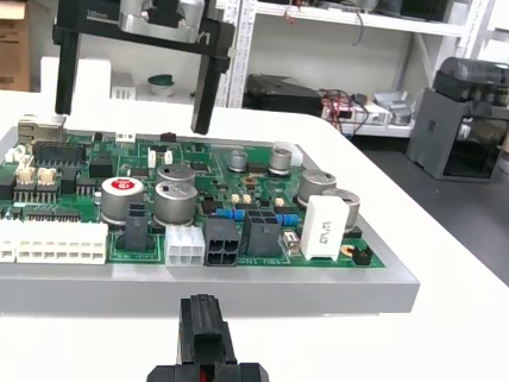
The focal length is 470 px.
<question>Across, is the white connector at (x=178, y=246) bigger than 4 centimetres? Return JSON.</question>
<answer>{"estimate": false}</answer>
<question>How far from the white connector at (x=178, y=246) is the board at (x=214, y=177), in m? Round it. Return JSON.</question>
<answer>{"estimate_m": 0.09}</answer>
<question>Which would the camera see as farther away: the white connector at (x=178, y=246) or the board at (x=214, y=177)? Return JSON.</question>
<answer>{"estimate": "board"}</answer>
